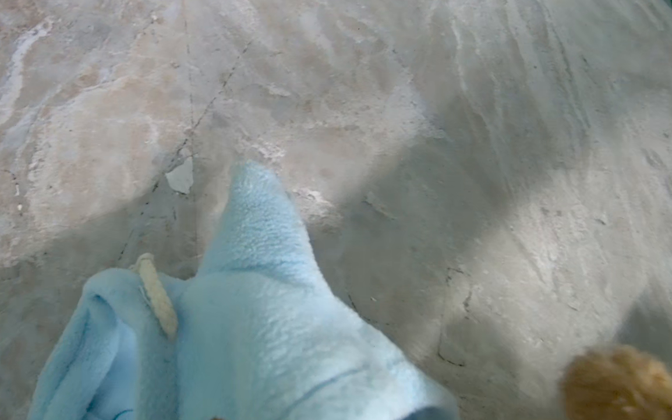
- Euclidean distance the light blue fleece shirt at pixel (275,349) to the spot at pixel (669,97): 502 mm
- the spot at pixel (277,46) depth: 264 mm
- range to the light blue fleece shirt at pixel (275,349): 87 mm
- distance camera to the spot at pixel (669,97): 455 mm
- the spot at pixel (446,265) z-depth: 265 mm
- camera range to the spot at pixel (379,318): 230 mm
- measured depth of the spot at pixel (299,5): 285 mm
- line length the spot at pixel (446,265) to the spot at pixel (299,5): 193 mm
